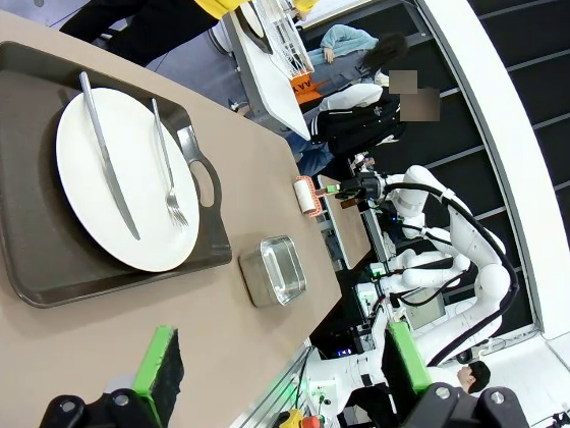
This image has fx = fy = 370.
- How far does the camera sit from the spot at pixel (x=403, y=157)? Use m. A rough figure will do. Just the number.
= 4.54
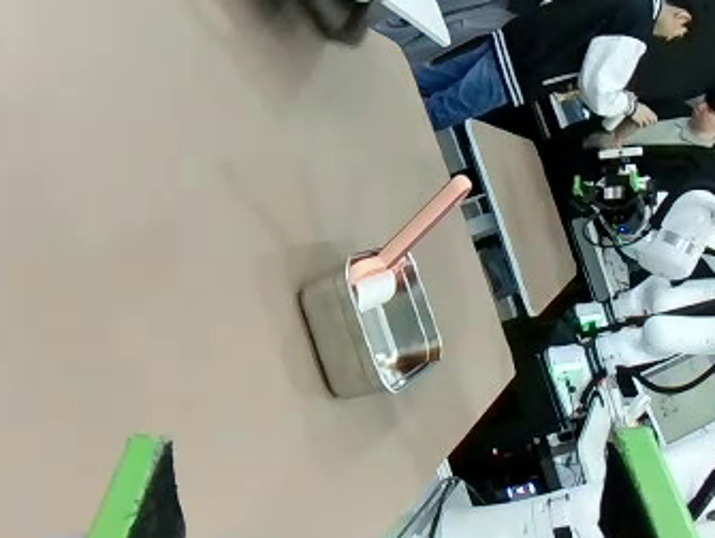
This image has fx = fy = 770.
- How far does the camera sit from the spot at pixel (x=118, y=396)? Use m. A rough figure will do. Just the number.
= 0.44
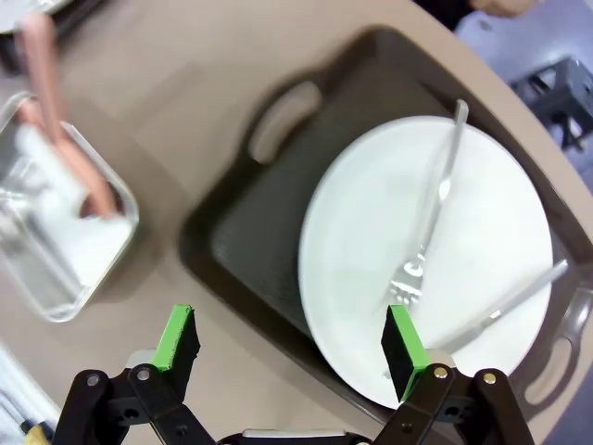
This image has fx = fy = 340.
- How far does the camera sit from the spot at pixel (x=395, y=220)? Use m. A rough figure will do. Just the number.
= 0.27
